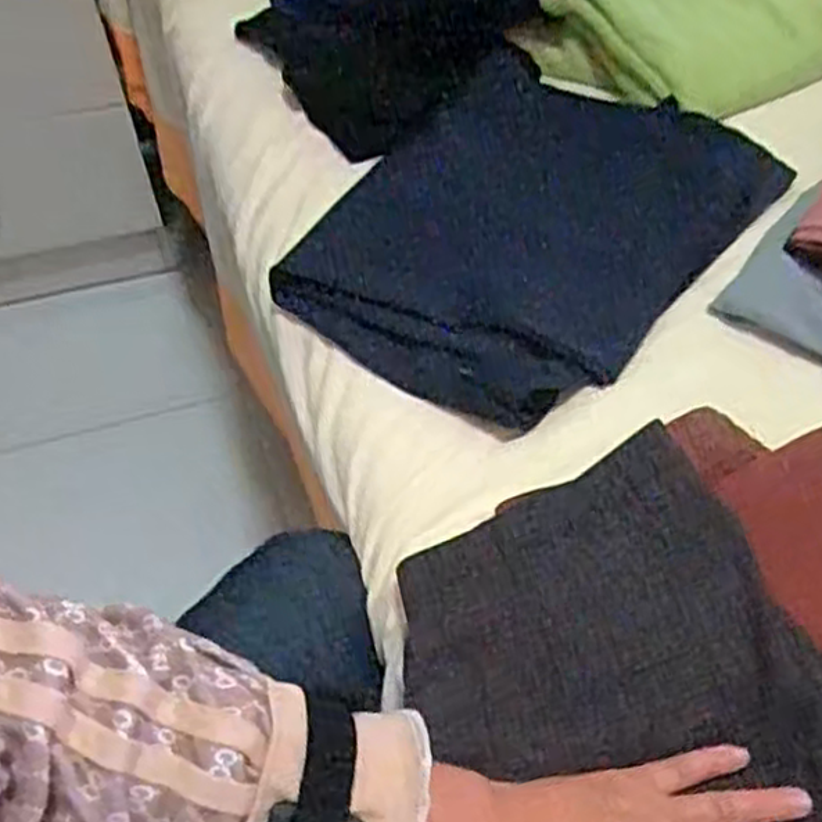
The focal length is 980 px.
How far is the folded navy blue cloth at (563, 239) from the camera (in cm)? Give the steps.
Edge pixels: (666, 106), (403, 392)
Real size ≈ 27.0 cm
Apparent size = sqrt((666 - 403)^2 + (392 - 106)^2) = 389 px
Depth = focal length * real size / apparent size = 980 * 27.0 / 389 = 68.0 cm
